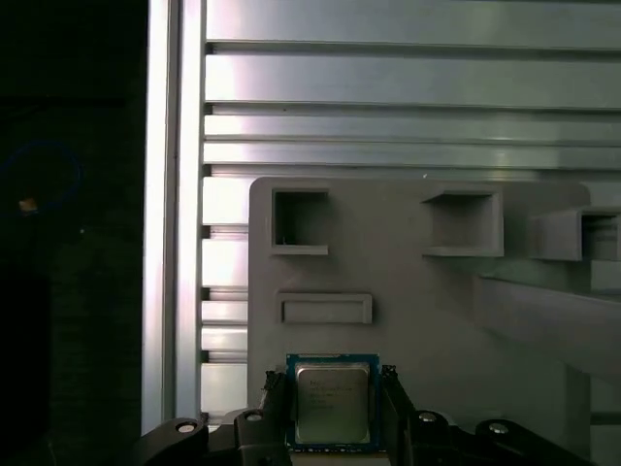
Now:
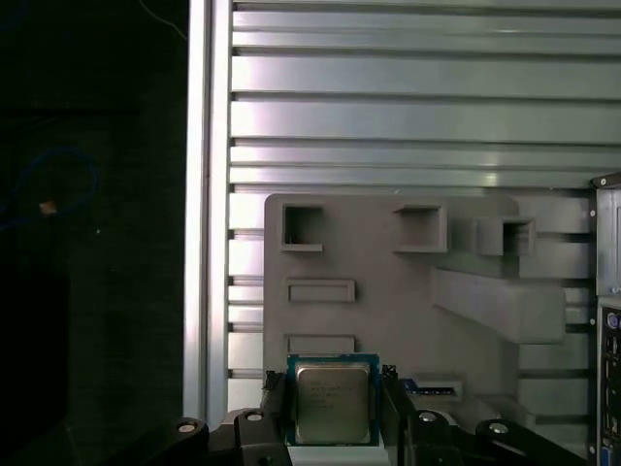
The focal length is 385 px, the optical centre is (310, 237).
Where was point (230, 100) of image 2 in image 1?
[204, 53]
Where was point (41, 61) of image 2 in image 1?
[20, 48]
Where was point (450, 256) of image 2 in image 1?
[500, 262]
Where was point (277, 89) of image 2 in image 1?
[264, 39]
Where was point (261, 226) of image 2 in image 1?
[245, 221]
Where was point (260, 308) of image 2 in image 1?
[244, 330]
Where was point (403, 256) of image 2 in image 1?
[435, 262]
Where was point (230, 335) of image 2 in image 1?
[204, 366]
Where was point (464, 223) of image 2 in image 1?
[518, 217]
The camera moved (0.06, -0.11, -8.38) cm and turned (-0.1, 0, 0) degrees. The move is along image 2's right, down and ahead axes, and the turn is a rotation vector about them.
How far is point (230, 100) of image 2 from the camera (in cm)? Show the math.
In image 1: (204, 53)
Lens distortion: small
Without the rotation = (204, 53) rotated by (0.1, 0, 0) degrees = (204, 52)
Shift in y = 52 - 100 = -48 px
Pixels from centre = 52 - 237 = -185 px
Depth = (focal length * move down - pixels from centre * move ahead) / shift = (385 * (-0.11) - (-185) * (-8.38)) / (-48) = (-42.35 - 1550.3) / (-48) = -1592.65 / (-48) = 33.2 cm
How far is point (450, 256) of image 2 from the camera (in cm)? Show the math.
In image 1: (500, 262)
Lens distortion: small
Without the rotation = (500, 262) rotated by (0.1, 0, 0) degrees = (500, 261)
Shift in x = 500 - 450 = 50 px
Pixels from centre = 500 - 310 = 190 px
Depth = (focal length * move right - pixels from centre * move ahead) / shift = (385 * 0.06 - 190 * (-8.38)) / 50 = (23.1 - (-1592.2)) / 50 = 1615.3 / 50 = 32.3 cm
